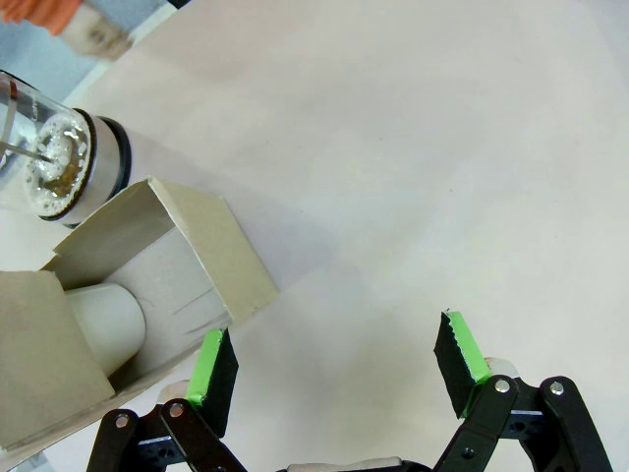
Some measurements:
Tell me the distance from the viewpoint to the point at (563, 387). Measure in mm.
82 mm.
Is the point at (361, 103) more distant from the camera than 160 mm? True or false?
True.
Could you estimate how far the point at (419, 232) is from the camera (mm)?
230 mm.
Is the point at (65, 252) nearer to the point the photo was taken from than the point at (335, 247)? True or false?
True.
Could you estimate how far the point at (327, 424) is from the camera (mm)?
231 mm.
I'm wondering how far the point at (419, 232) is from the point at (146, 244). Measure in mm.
198 mm.
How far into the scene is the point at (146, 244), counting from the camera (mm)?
251 mm.
